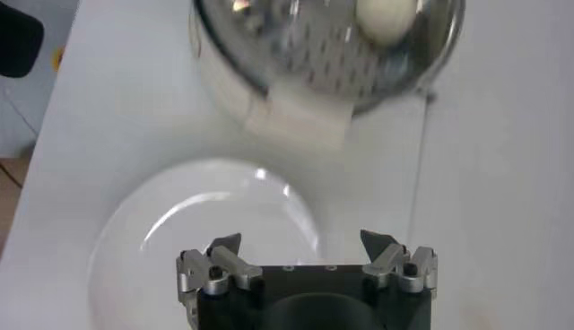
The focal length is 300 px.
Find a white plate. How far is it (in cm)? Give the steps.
Position in the image: (212, 198)
Edge pixels: (89, 294), (293, 191)
Apparent size = √((293 − 89)² + (294 − 191)²) = 229 px
True size ≈ 29.1 cm
Depth = focal length × true size / apparent size = 300 × 29.1 / 229 = 38.1 cm
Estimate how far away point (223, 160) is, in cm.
41.7
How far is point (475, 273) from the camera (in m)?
0.44
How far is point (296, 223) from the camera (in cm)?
45.2
